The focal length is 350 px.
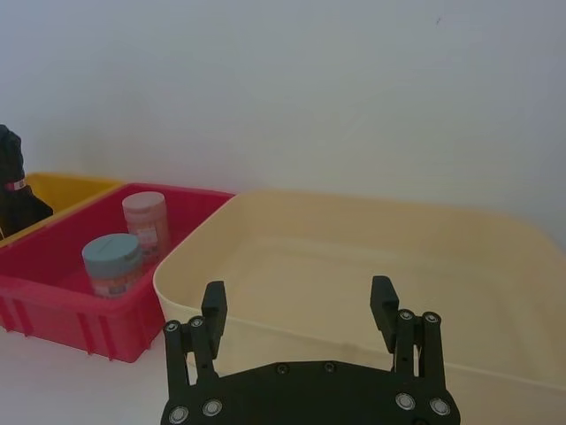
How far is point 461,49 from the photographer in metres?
0.34

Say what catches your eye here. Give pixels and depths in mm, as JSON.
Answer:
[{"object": "bag", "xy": [18, 204], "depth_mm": 454}]

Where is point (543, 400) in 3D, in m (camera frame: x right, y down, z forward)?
(0.140, 0.102, 0.187)

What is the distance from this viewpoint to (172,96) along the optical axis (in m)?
0.47

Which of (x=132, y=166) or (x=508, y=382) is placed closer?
(x=508, y=382)

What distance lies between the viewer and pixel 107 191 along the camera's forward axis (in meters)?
0.48

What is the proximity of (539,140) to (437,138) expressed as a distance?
97 mm

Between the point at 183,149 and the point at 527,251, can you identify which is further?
the point at 183,149

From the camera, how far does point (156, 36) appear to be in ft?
1.43

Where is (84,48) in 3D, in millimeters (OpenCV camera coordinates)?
(-272, -223, 469)

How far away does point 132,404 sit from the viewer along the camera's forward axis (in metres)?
0.27

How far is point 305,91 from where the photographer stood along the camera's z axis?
41.1 centimetres

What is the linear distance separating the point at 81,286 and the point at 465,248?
1.489 ft

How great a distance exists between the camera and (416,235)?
43.4cm

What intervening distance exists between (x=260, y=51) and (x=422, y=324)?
362 mm

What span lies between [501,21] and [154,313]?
416 mm

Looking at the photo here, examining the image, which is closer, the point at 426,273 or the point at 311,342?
the point at 311,342

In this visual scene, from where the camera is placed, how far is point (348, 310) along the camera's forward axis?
36.9 cm
